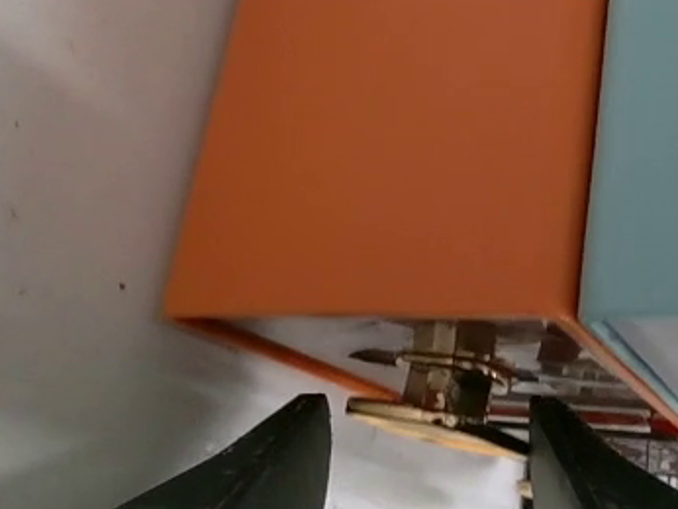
The z-distance from the camera to the surface at (612, 6) is 10.4 centimeters.
The surface at (53, 32) and the surface at (181, 292) are 4.4 centimeters apart.
From the camera's viewpoint, the farther of the surface at (524, 36) and the surface at (265, 365) is the surface at (265, 365).
